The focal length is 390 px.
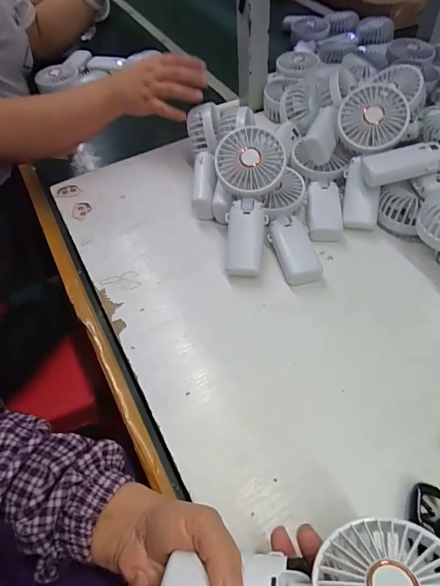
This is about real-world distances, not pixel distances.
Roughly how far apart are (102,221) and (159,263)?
0.121m

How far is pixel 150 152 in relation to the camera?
26.50 inches

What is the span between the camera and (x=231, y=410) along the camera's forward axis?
395mm

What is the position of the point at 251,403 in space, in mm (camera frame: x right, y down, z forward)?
(32, 113, 399)

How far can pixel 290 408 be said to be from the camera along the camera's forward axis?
15.51 inches

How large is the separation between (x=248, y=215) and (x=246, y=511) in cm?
31.7

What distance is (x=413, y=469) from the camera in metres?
0.343

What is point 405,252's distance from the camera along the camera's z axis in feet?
1.649

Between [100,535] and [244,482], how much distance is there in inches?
4.93

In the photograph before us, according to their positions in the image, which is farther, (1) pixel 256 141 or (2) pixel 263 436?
(1) pixel 256 141

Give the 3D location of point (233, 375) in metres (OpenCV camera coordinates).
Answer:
(0.015, 0.088, 0.417)

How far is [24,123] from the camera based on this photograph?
57.5 centimetres

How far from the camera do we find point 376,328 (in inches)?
17.10

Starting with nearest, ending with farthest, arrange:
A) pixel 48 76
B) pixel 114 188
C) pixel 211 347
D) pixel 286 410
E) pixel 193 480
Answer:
pixel 193 480 → pixel 286 410 → pixel 211 347 → pixel 114 188 → pixel 48 76

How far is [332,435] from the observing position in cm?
37.2

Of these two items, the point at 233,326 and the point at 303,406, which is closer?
the point at 303,406

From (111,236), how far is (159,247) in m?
0.072

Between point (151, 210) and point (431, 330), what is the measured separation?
1.309 ft

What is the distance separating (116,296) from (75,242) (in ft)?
0.374

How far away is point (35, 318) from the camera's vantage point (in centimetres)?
76.9

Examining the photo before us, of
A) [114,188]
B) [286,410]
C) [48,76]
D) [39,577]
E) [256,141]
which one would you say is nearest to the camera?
[39,577]

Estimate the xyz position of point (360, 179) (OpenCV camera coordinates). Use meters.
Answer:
(0.187, -0.149, 0.517)

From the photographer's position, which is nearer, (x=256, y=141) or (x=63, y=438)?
(x=63, y=438)
